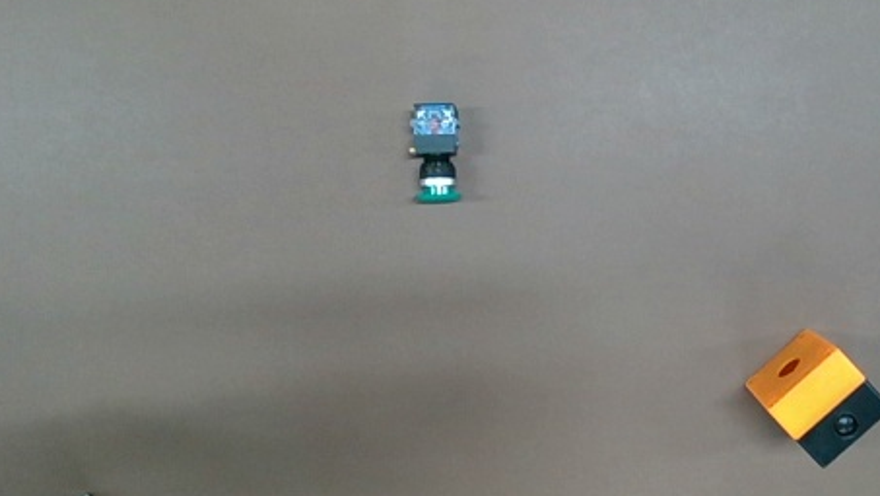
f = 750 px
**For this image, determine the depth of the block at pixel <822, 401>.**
I'd estimate 57.1 cm.

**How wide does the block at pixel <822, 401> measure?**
Looks like 9.0 cm.

